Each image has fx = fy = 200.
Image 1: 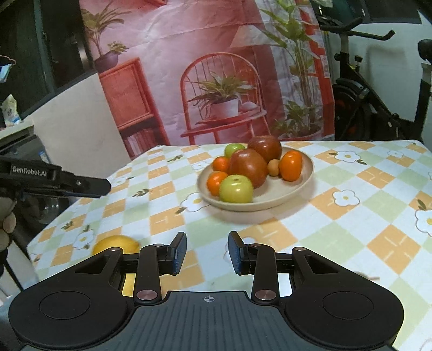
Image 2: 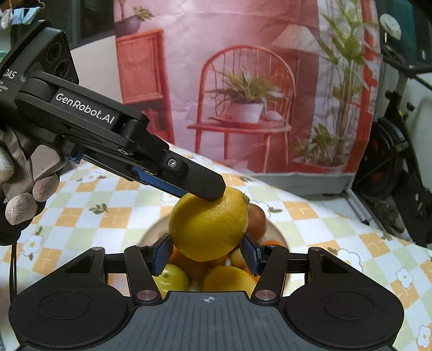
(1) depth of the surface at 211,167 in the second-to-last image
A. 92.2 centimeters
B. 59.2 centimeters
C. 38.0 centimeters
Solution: C
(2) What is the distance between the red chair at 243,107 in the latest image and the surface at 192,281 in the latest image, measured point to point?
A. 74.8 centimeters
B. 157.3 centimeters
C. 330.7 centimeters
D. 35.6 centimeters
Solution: A
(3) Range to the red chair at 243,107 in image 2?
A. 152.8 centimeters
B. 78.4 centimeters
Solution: B
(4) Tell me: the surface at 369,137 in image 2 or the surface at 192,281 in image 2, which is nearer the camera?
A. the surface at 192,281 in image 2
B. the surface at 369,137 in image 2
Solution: A
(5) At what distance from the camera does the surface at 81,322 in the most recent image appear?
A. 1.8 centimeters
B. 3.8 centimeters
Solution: B
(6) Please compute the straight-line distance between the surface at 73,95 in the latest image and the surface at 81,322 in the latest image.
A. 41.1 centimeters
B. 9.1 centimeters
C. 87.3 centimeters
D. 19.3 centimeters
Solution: B
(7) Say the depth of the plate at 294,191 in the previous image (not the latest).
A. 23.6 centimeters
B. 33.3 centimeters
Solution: A
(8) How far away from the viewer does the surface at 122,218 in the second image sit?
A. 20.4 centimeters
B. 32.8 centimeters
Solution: B
